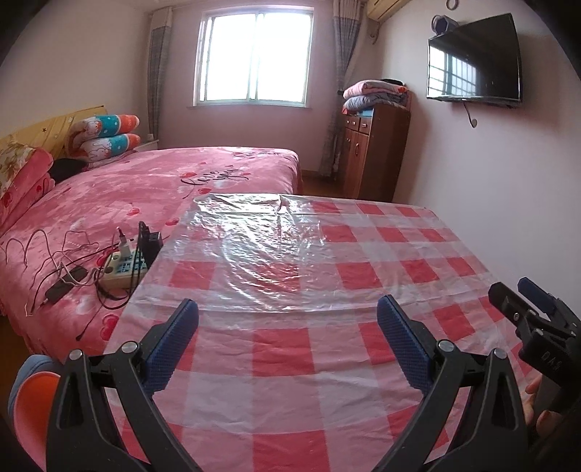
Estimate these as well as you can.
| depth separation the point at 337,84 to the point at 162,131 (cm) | 34.3 |
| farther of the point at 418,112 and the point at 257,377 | point at 418,112 |
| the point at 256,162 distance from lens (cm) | 116.0 |
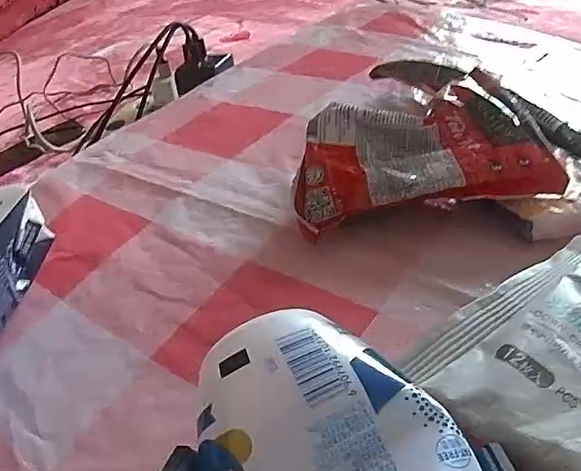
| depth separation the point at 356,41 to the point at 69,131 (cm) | 19.5 |
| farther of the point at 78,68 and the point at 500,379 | point at 78,68 |
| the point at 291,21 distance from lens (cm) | 78.7 |
